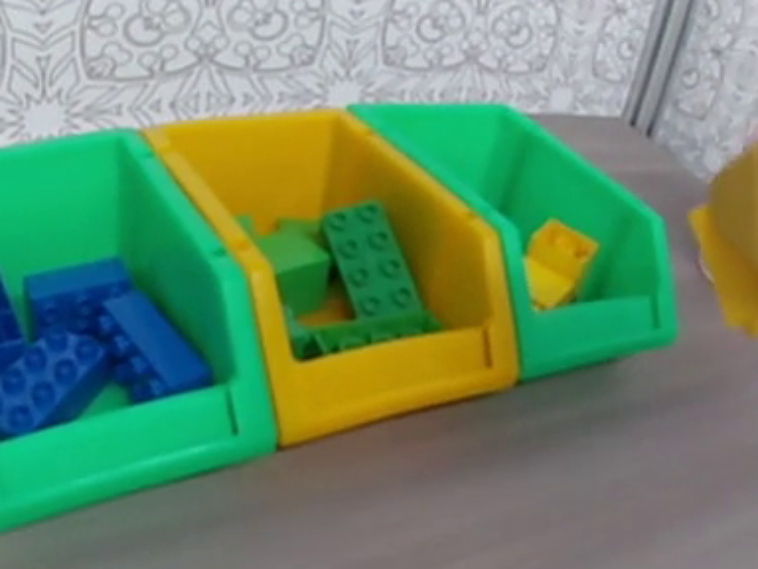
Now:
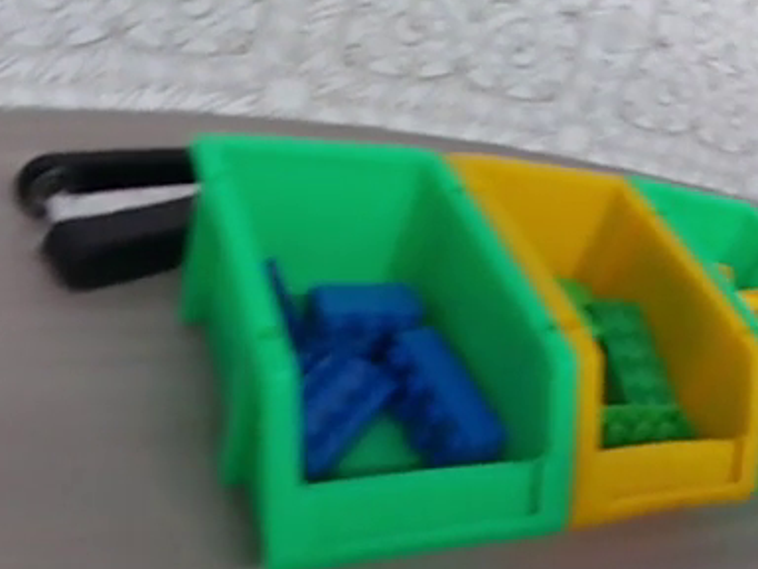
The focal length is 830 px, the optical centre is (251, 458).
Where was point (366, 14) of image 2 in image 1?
[100, 26]
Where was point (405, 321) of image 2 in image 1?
[113, 289]
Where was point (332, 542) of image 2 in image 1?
[21, 494]
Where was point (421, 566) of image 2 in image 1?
[146, 511]
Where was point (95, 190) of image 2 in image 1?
out of view
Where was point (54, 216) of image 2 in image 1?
out of view
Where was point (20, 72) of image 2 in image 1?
out of view
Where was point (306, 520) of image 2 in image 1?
out of view
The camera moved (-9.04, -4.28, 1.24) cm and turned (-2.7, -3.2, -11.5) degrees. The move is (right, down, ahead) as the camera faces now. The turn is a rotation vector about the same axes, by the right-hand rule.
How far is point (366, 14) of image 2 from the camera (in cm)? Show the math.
In image 1: (100, 26)
Lens distortion: too large to triangulate
Depth by eye ~ 49.0 cm
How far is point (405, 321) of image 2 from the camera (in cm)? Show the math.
In image 1: (113, 289)
Lens distortion: small
With the camera's turn undone = (113, 289) rotated by (2.7, 3.2, 11.5) degrees = (199, 230)
Parallax in x = 199 - 405 = -206 px
Pixels from centre = 199 - 251 = -52 px
Depth = (focal length * move right - pixels from centre * move ahead) / parallax = (830 * (-9.04) - (-52) * 1.24) / (-206) = (-7503.2 - (-64.48)) / (-206) = -7438.72 / (-206) = 36.1 cm
